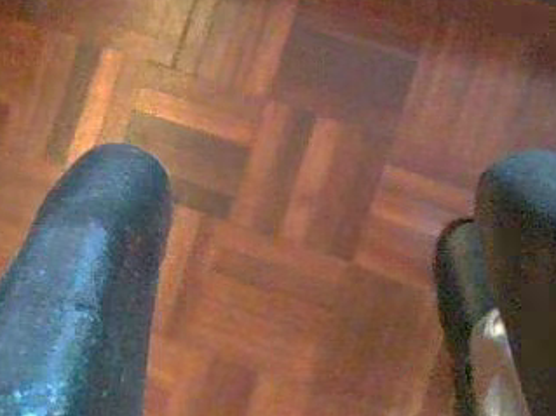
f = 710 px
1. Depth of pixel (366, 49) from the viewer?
Its depth is about 65.5cm.
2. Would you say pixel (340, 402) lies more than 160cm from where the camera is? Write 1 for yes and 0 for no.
0
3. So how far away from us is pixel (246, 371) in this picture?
It's about 68.5cm away.
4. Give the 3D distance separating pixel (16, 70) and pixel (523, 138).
They're about 49.3cm apart.
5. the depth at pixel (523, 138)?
65.0cm from the camera.
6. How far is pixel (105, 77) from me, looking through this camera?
It's about 67.5cm away.
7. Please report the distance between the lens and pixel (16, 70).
I'd say 68.2cm.
